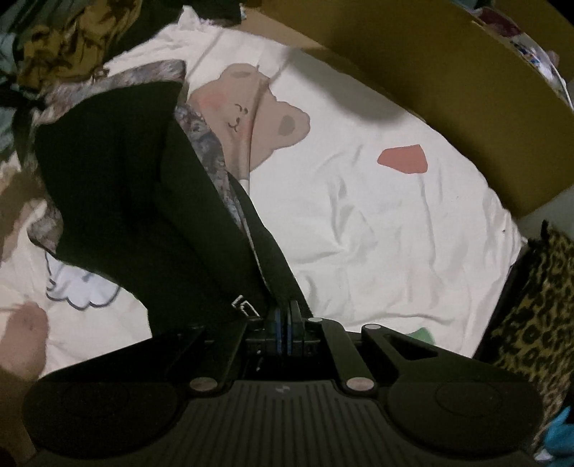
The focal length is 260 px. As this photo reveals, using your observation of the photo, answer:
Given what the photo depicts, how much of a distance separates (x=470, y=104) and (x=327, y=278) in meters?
0.325

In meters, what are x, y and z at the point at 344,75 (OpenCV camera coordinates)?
(0.103, -0.282, 0.381)

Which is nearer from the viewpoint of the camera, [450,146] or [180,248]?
[180,248]

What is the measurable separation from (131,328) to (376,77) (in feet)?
1.732

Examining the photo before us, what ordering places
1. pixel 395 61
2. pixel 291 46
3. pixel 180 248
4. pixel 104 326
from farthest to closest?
pixel 291 46, pixel 395 61, pixel 104 326, pixel 180 248

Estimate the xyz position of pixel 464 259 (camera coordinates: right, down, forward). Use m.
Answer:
(0.221, 0.021, 0.273)

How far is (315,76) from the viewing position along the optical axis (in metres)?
0.369

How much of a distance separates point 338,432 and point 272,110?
363 millimetres

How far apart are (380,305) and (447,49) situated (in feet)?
1.182

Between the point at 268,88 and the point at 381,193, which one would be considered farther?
the point at 268,88

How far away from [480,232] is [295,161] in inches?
10.21

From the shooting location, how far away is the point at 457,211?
29.4 centimetres

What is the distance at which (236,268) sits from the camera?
0.571ft

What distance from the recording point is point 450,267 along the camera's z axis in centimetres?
27.0

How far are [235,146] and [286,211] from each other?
0.350 ft

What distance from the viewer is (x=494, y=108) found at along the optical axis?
0.798ft

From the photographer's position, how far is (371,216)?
288 millimetres

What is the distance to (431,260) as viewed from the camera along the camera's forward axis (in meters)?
0.273

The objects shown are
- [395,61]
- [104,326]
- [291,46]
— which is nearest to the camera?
[104,326]

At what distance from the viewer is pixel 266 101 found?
1.107 ft

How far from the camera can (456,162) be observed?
1.045 ft

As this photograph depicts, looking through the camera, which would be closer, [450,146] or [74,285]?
[74,285]

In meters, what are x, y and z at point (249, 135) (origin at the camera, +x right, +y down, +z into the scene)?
(-0.043, -0.134, 0.315)
